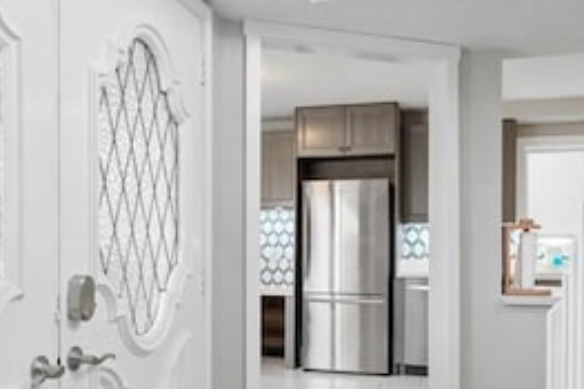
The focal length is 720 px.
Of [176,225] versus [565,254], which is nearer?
[176,225]

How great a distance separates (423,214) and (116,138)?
15.0 feet

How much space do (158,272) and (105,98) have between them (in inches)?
24.8

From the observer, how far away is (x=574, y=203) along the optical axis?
21.0ft

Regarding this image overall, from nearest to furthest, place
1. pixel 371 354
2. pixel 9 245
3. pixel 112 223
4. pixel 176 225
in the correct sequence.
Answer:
pixel 9 245 < pixel 112 223 < pixel 176 225 < pixel 371 354

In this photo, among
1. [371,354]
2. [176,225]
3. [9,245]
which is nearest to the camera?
[9,245]

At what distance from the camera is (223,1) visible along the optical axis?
2.70m

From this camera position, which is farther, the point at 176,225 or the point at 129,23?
the point at 176,225

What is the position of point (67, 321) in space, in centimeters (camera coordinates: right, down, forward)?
(-56, 32, 174)

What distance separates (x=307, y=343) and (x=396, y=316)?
2.66 ft

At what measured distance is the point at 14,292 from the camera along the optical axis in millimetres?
1526

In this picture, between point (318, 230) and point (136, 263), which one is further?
point (318, 230)

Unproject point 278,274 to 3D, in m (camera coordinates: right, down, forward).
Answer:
(-0.13, 0.76, 6.65)

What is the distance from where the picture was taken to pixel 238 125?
291 cm

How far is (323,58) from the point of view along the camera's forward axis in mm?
4922

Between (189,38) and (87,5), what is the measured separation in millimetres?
735

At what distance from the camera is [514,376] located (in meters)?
3.27

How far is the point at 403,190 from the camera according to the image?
6.30 meters

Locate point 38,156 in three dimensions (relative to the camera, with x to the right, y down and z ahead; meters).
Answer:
(-0.59, -0.08, 1.65)

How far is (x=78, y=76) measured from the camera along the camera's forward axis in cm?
183

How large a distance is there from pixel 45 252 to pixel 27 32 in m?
0.50

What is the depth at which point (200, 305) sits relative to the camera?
105 inches

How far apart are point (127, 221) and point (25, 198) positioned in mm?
546
